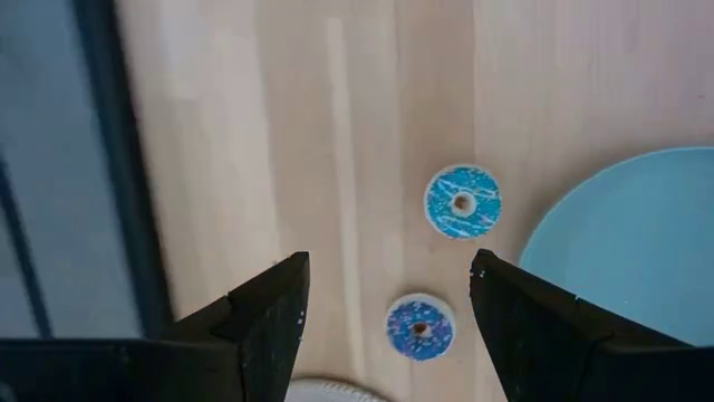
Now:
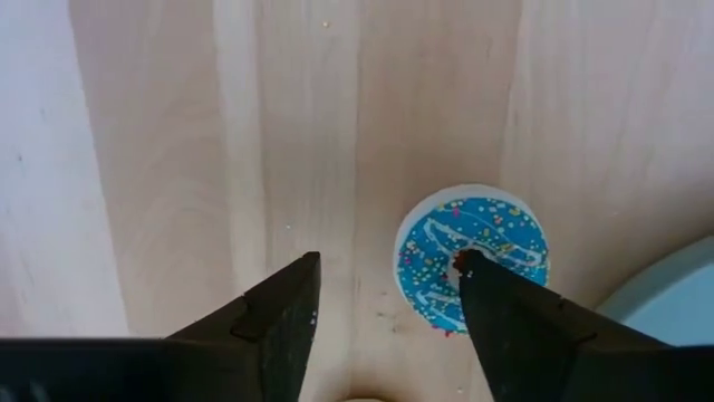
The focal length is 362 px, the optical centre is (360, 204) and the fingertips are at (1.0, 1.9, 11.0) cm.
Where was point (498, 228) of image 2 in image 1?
[472, 180]
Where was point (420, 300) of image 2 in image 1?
[439, 220]
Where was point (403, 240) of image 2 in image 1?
[428, 191]
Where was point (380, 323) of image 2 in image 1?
[422, 247]
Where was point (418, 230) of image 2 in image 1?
[435, 184]
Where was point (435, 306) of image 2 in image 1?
[447, 223]
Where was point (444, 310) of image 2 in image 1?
[451, 225]
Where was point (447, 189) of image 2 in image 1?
[449, 164]
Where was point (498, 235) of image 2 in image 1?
[472, 183]
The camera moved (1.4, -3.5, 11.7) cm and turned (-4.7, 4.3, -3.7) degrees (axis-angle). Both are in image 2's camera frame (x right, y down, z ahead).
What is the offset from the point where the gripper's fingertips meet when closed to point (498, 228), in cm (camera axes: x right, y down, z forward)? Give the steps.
Same point in image 1: (472, 180)
Lens distortion: small
With the camera's turn undone = (472, 180) rotated by (4.7, -4.3, 3.7) degrees = (446, 157)
Disparity in y = 157 - 228 = -71 px
Pixels from centre = 157 - 204 = -47 px
Depth = (focal length * move down - pixels from centre * move ahead) / disparity = (362 * (-3.5) - (-47) * 11.7) / (-71) = (-1267 - (-549.9)) / (-71) = -717.1 / (-71) = 10.1 cm
Right of the camera = (x - centre x) * depth / focal length = (498 - 360) * 10.1 / 362 = 3.9 cm
Down from the camera = (y - centre y) * depth / focal length = (228 - 204) * 10.1 / 362 = 0.7 cm
From the fingertips = (right, down, depth) - fingertips = (3.9, 0.7, 10.1) - (1.0, 1.9, 11.0) = (2.9, -1.2, -0.9) cm
Would closing now pinch that exact spot? maybe
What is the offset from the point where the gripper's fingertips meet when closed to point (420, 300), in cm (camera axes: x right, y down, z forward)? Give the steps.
Same point in image 1: (439, 220)
Lens distortion: small
With the camera's turn undone = (439, 220) rotated by (4.7, -4.3, 3.7) degrees = (411, 194)
Disparity in y = 194 - 300 = -106 px
Pixels from centre = 194 - 204 = -10 px
Depth = (focal length * move down - pixels from centre * move ahead) / disparity = (362 * (-3.5) - (-10) * 11.7) / (-106) = (-1267 - (-117)) / (-106) = -1150 / (-106) = 10.8 cm
Right of the camera = (x - centre x) * depth / focal length = (420 - 360) * 10.8 / 362 = 1.8 cm
Down from the camera = (y - centre y) * depth / focal length = (300 - 204) * 10.8 / 362 = 2.9 cm
From the fingertips = (right, down, depth) - fingertips = (1.8, 2.9, 10.8) - (1.0, 1.9, 11.0) = (0.8, 1.0, -0.2) cm
Would closing now pinch that exact spot? yes
